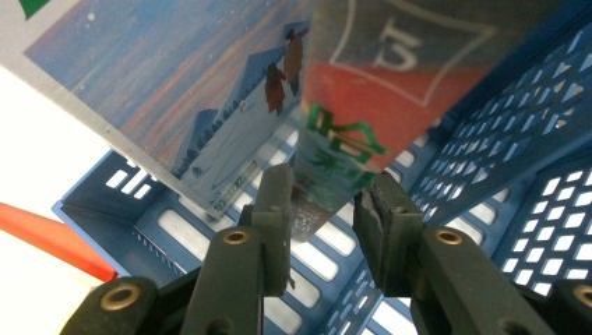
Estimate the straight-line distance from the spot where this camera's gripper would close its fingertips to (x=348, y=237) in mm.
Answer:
148

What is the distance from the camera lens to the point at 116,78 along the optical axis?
0.314 ft

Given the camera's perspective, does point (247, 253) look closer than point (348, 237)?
Yes

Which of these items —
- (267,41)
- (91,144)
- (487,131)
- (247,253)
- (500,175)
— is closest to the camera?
(247,253)

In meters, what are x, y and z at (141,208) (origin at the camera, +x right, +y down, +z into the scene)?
(-0.121, 0.032, 0.238)

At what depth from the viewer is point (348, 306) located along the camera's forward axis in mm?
198

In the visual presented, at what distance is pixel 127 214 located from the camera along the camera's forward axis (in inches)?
8.92

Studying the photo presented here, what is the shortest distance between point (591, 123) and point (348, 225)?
176 millimetres

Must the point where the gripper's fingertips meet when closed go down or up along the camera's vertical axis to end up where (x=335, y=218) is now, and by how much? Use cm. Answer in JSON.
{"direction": "down", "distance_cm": 3.5}

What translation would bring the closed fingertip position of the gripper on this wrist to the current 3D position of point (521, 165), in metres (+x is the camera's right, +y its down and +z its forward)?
(0.077, -0.007, 0.002)

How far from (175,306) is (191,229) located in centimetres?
19.6

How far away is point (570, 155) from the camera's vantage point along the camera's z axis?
0.765ft

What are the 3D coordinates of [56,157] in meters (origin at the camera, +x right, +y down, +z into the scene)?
(-0.205, -0.009, 0.259)

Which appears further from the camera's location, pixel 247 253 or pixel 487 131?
pixel 487 131

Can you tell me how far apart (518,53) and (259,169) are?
20.3 centimetres

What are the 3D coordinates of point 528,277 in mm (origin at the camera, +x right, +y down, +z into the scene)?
(151, 71, 195)

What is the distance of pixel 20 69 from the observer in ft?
0.236

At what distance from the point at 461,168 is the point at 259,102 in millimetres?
129

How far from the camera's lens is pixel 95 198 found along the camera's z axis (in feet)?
0.606

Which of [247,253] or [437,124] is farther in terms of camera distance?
[437,124]

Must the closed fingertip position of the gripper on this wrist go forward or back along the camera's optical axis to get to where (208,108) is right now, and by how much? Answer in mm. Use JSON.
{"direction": "forward", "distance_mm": 35}

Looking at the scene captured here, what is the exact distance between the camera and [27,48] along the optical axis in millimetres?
71

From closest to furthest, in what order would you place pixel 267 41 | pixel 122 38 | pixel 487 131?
pixel 122 38 → pixel 267 41 → pixel 487 131

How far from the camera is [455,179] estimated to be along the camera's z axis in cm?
17.4

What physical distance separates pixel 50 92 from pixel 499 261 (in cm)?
28.3

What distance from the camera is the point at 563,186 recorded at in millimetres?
223

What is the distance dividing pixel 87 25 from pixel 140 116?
38 millimetres
